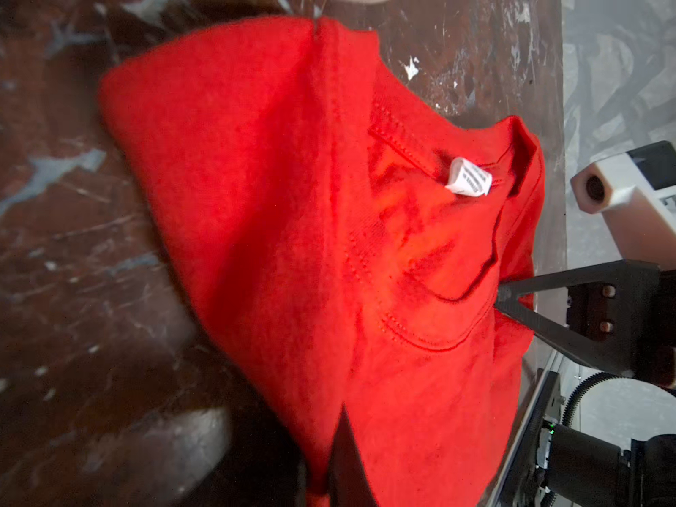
- Are the camera and the white label at (x=468, y=178) separated by more than 9 cm? True or false?
- True.
- From the viewpoint of this shot, is the spot at (x=196, y=414) under 14 cm away? True or false?
- True.
- What's the camera depth reading for the spot at (x=47, y=310)? Report lengths in centimetres.
- Around 6 cm.
